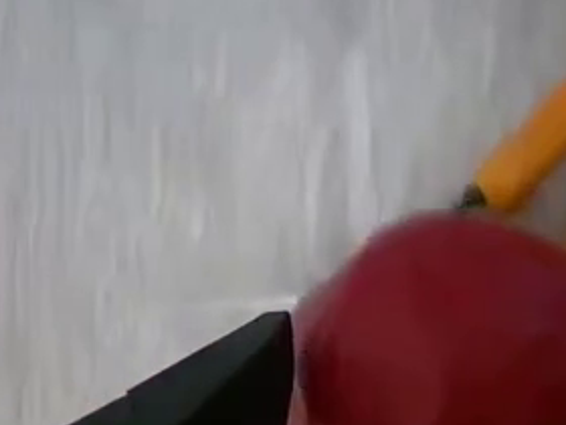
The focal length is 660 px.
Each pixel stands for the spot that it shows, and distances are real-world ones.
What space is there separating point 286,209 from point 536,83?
0.069 m

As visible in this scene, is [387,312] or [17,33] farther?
[17,33]

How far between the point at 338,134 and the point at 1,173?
93 mm

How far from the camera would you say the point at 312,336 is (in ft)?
0.353

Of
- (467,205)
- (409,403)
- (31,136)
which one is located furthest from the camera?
(31,136)

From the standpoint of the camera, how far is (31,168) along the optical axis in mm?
190

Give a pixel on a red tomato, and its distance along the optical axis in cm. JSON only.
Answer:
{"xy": [461, 383], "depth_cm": 9.2}

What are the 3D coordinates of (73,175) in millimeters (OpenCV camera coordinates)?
(-54, -10, 186)

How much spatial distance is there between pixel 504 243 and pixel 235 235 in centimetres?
8.3

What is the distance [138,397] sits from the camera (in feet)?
0.257

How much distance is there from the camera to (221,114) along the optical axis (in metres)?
0.174

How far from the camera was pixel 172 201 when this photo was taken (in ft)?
0.582

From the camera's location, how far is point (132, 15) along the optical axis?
0.600ft

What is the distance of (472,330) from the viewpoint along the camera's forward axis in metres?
0.094

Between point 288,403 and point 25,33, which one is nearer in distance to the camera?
point 288,403

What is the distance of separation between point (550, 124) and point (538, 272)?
2.11 inches

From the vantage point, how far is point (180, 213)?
177mm

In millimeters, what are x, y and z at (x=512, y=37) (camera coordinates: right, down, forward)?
(55, -43, 153)
